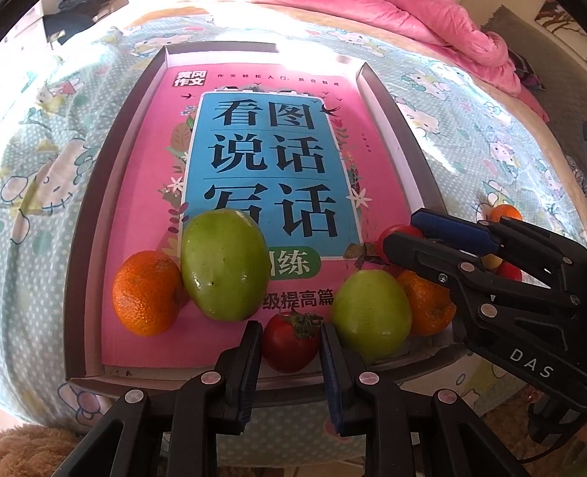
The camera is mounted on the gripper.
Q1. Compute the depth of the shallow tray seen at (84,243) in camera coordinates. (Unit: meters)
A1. 0.104 m.

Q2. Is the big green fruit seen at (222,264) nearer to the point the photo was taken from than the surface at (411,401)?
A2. No.

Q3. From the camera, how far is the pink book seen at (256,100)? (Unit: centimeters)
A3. 20.2 cm.

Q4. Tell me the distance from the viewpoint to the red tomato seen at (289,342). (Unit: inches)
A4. 3.9 in.

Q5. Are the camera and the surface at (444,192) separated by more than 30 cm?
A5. No.

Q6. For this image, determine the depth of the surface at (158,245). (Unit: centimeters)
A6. 13.2 cm.

